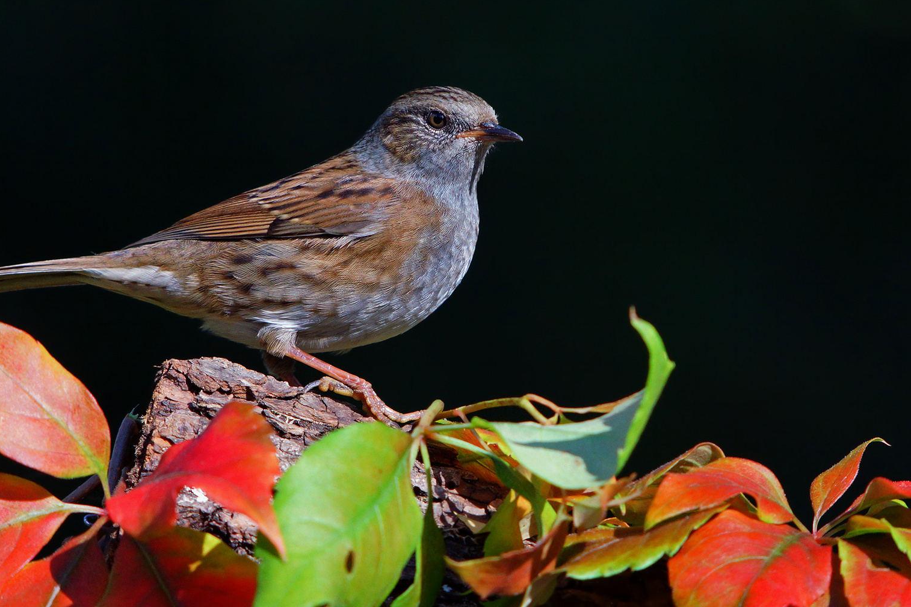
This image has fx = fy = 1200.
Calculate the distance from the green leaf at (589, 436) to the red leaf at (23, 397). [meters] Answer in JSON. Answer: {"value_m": 0.140}
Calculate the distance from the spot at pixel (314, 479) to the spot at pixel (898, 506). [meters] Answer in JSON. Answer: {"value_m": 0.149}
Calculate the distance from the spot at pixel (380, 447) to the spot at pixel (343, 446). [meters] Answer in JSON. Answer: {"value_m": 0.010}
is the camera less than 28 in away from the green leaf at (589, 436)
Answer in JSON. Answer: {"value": true}
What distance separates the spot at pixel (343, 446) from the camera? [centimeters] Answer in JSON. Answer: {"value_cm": 28.0}
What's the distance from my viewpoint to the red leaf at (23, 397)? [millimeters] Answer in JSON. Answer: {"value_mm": 300}
